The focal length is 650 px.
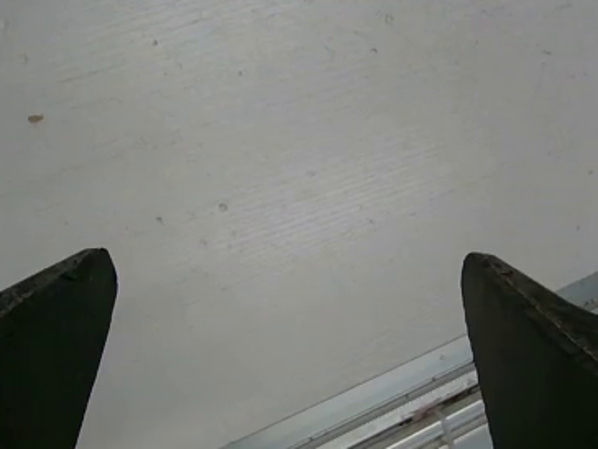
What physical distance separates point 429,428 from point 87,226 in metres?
0.249

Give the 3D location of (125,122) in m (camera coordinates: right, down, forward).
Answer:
(-0.090, -0.053, 0.333)

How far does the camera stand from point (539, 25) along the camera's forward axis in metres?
0.397

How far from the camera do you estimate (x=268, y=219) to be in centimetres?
36.5

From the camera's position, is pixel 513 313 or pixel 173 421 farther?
pixel 173 421

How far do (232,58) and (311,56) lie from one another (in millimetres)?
45

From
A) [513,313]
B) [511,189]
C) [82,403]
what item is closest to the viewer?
[513,313]

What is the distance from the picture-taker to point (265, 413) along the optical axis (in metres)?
0.384

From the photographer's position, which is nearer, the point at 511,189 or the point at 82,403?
the point at 82,403

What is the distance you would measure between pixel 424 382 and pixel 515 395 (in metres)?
0.313

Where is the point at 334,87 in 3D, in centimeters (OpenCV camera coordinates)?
(2.0, -7.8, 36.4)

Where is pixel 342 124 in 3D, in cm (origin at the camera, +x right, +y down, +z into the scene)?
(2.5, -5.8, 36.9)

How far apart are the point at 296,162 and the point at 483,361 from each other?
0.793 feet

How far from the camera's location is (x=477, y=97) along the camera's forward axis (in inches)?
15.44

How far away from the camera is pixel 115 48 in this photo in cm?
32.6

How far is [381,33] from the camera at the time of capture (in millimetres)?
367

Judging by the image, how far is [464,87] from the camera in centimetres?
38.8

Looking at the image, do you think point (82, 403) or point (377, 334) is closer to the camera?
point (82, 403)

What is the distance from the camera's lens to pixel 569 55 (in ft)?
1.336

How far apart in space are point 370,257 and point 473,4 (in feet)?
0.541

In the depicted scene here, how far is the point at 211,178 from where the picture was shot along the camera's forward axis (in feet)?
1.153

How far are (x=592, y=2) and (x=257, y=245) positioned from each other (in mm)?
267

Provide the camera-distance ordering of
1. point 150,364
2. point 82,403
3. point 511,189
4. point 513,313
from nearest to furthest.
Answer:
1. point 513,313
2. point 82,403
3. point 150,364
4. point 511,189
